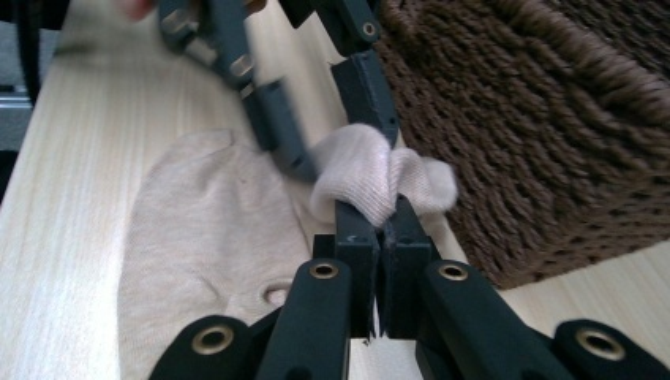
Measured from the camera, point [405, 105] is 244 mm away.
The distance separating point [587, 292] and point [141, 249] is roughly 248 mm.
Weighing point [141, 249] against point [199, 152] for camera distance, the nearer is point [141, 249].
